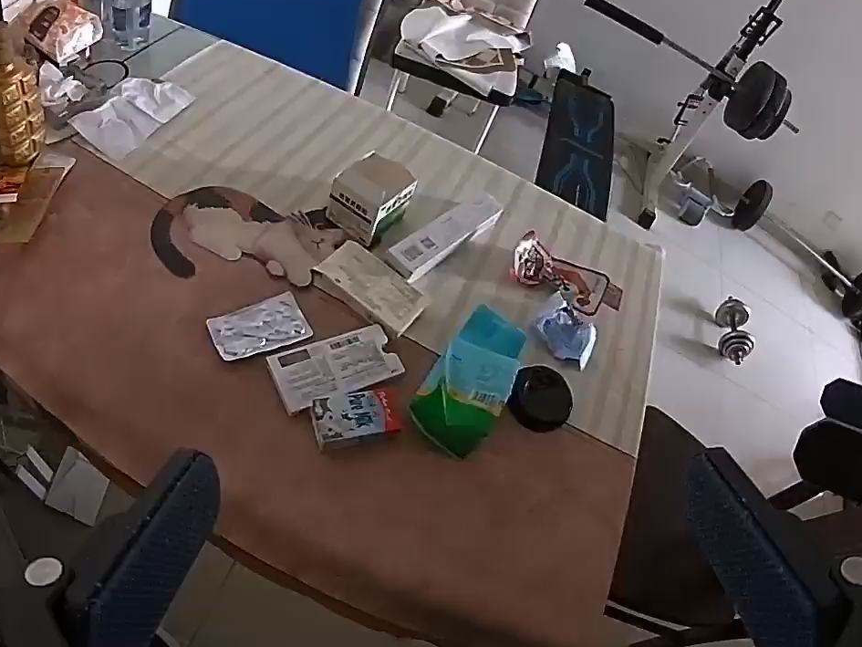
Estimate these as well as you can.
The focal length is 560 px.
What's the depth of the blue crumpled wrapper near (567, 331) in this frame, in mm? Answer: about 750 millimetres
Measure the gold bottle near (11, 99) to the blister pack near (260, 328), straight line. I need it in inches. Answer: about 18.6 inches
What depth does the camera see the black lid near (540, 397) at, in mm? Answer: about 680 millimetres
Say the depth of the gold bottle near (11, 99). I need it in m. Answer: about 0.539 metres
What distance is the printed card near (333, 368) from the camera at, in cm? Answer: about 61.9 centimetres
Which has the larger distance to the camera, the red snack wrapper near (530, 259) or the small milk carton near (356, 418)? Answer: the red snack wrapper
